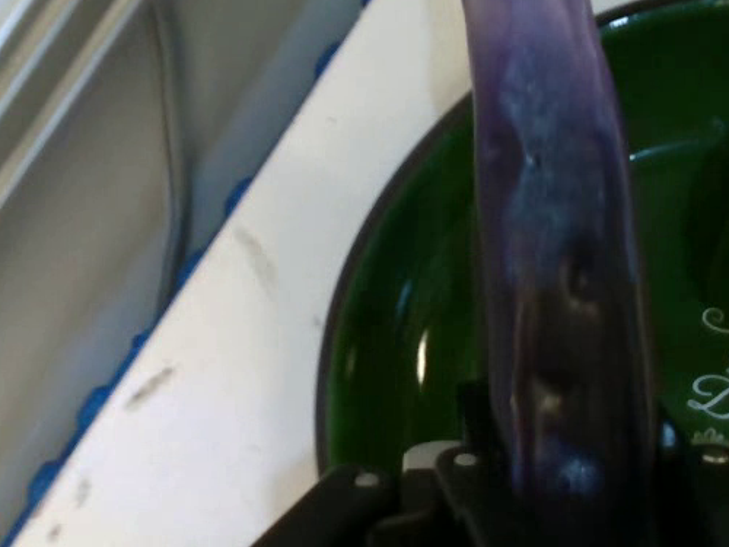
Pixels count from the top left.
From the viewpoint of this photo, the eggplant seen at <556, 220> is 15.0 centimetres away.
The z-distance from the camera to the point at <267, 432> is 27.6 centimetres.
The range from the camera to the green plate seen at <403, 324> is 25.5 centimetres.
Comparing the point at <426, 409> with the point at <509, 164>, the object at greater depth is the point at <426, 409>.
